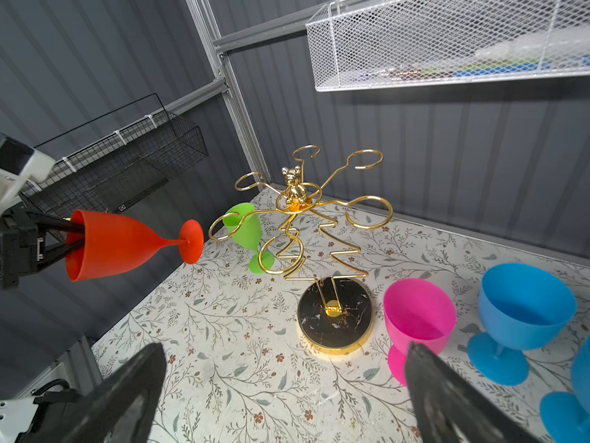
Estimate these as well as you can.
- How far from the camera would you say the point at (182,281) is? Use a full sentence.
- From where the picture was taken, the point at (182,281) is about 28.4 inches away.
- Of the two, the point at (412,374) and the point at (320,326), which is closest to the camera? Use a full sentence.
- From the camera's viewpoint, the closer of the point at (412,374) and the point at (320,326) is the point at (412,374).
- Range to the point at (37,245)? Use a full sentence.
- The point at (37,245) is at a depth of 11.0 inches.
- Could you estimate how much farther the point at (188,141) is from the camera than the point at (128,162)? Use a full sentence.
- Seen from the camera, the point at (188,141) lies further off than the point at (128,162) by about 4.0 inches.
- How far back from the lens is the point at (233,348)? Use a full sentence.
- Along the camera's viewing axis, the point at (233,348) is 20.9 inches out.
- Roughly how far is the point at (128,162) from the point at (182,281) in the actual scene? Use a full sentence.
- Measured in 3D, the distance from the point at (128,162) to the point at (182,281) is 13.4 inches.
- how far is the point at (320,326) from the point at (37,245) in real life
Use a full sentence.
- Taking depth into account, the point at (37,245) and the point at (320,326) are 17.5 inches apart.
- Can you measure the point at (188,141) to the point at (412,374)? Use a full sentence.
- In the real scene, the point at (188,141) and the point at (412,374) are separated by 31.2 inches, point to point.
